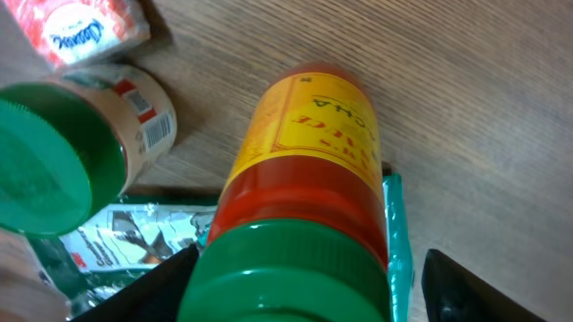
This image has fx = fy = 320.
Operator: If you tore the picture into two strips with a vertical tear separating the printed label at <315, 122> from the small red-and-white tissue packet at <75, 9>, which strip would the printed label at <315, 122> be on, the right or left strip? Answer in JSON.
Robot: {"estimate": "right"}
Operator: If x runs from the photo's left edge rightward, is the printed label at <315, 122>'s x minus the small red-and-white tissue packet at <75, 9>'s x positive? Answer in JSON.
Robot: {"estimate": "yes"}
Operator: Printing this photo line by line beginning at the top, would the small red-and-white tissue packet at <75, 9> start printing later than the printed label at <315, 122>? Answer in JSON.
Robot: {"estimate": "no"}
